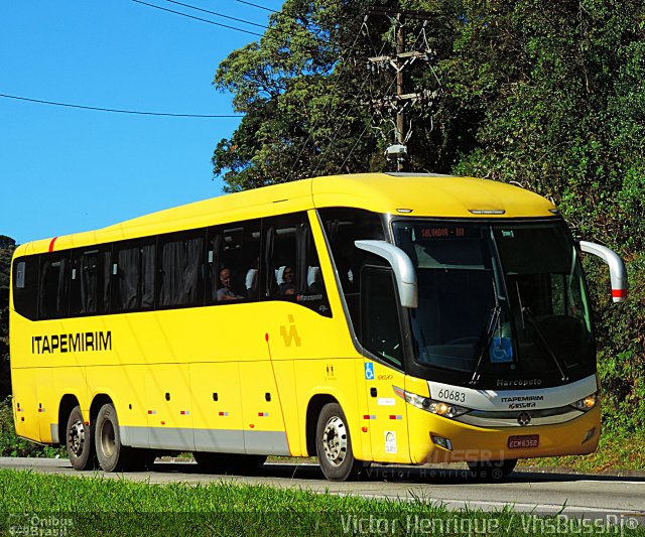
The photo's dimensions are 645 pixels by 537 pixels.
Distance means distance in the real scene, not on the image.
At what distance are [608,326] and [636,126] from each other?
484cm

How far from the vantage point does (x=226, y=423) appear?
2028 cm

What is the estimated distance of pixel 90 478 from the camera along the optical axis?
60.4 ft

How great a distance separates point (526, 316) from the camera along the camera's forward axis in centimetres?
1659

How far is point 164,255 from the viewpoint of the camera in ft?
72.1

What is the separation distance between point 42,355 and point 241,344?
7.14 meters

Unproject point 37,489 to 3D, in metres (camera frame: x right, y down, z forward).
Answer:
(-3.25, 2.52, 15.97)

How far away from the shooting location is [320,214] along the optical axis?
17984 mm

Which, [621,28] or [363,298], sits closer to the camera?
[363,298]

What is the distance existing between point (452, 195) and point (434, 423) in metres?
3.06

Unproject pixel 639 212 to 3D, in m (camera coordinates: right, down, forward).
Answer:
(6.33, -1.13, 27.89)

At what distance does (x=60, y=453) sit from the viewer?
41.3m

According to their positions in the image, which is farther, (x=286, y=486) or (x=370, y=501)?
(x=286, y=486)

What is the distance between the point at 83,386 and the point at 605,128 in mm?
12853

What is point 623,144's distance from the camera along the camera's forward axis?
28.9 meters

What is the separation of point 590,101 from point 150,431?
13.4m

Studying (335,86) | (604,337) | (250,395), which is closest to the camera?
(250,395)

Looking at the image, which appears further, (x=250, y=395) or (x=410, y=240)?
(x=250, y=395)

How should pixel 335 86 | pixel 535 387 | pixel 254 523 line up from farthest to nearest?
pixel 335 86 > pixel 535 387 > pixel 254 523

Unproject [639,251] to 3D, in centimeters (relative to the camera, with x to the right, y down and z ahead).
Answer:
(630, -34, 2780)

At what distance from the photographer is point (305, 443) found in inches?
718

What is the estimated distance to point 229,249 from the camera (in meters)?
20.2

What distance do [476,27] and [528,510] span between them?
26.3 meters
